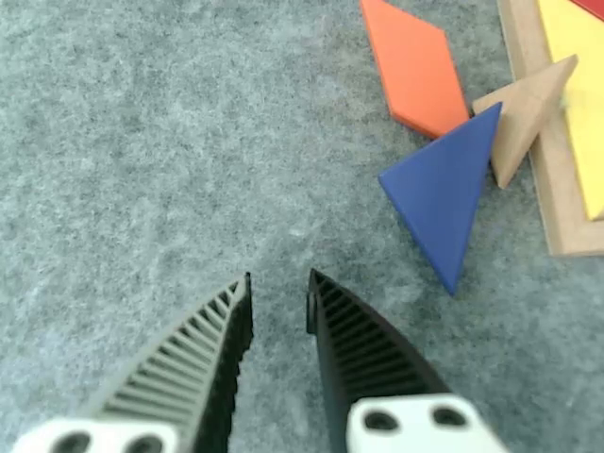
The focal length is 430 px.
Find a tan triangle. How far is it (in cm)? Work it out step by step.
Position in the image: (531, 98)
Edge pixels: (492, 92), (542, 124)
Size in the image = √((542 - 492)² + (124 - 92)²) = 59 px
Physical size ≈ 2.1 cm
Depth = focal length × physical size / size in the image = 430 × 2.1 / 59 = 15.3 cm
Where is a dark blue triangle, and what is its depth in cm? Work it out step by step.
Position in the image: (432, 188)
Edge pixels: (381, 173), (478, 199)
Size in the image = √((478 - 381)² + (199 - 173)²) = 100 px
Physical size ≈ 3.3 cm
Depth = focal length × physical size / size in the image = 430 × 3.3 / 100 = 14.2 cm
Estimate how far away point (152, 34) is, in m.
0.175
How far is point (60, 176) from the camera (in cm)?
16.4
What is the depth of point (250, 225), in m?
0.157
